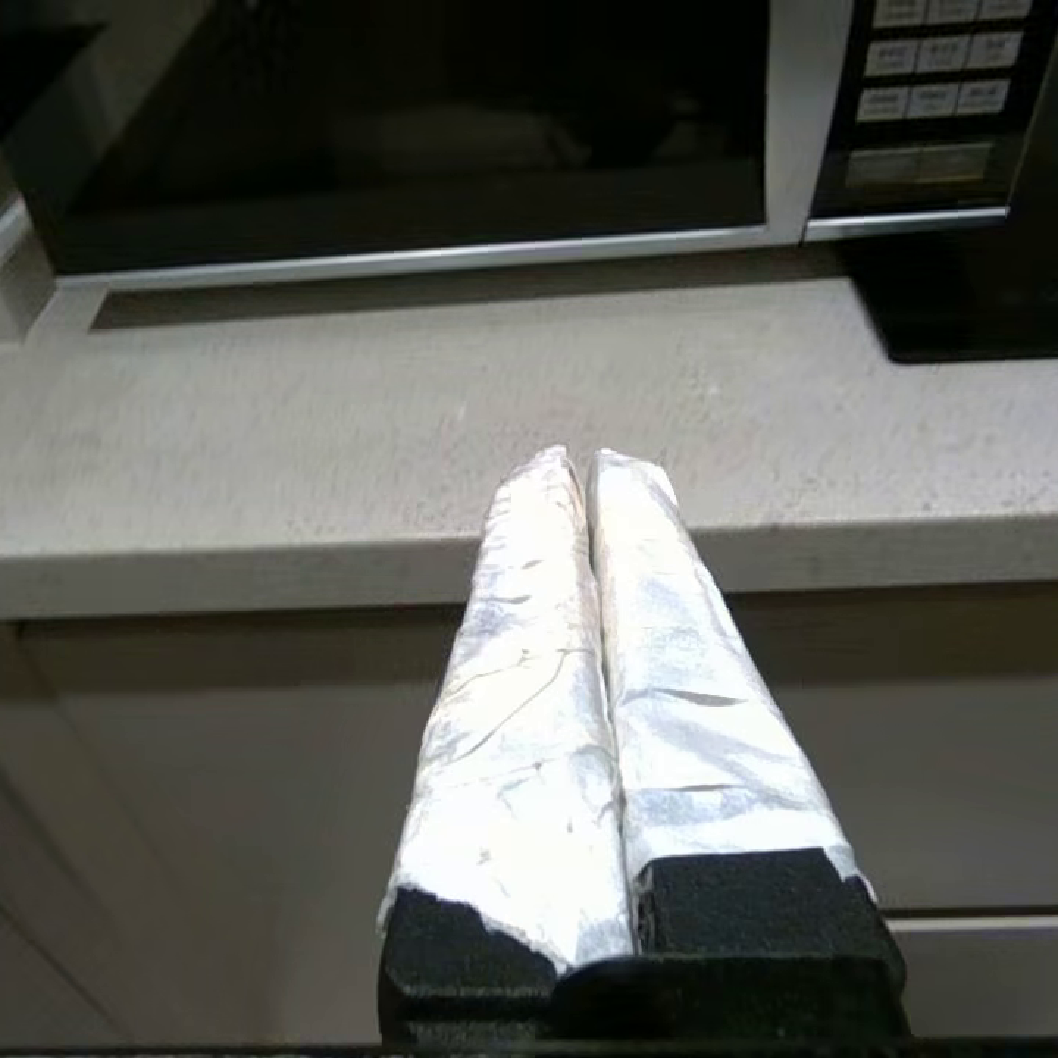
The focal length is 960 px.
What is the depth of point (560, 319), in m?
0.47
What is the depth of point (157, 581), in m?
0.40
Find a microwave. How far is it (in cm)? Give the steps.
Position in the image: (256, 141)
Edges: (0, 144), (1023, 144)
Size in pixels = 1023 - 0 = 1023 px
Physical size: about 47.4 cm
Distance from the camera = focal length * physical size / size in pixels = 960 * 47.4 / 1023 = 44.5 cm
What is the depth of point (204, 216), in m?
0.47
